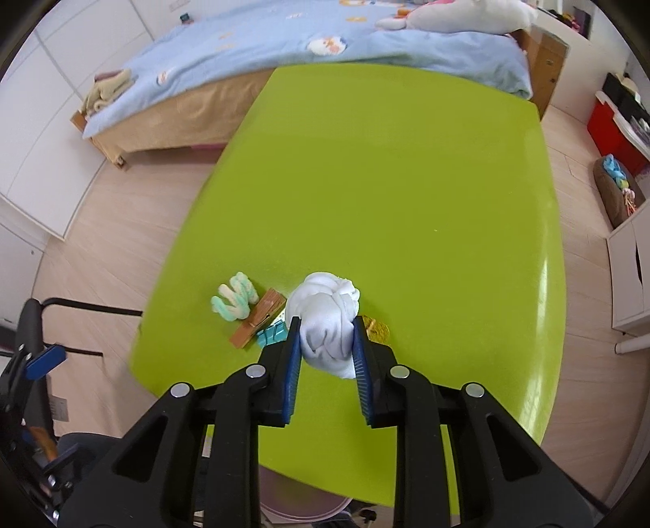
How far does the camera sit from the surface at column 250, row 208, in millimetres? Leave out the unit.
258
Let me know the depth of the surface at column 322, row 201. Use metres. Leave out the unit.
0.244
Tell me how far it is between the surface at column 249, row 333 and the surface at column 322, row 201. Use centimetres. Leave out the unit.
14.3
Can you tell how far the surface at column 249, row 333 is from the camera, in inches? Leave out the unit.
7.7
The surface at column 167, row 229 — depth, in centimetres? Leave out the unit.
80.8
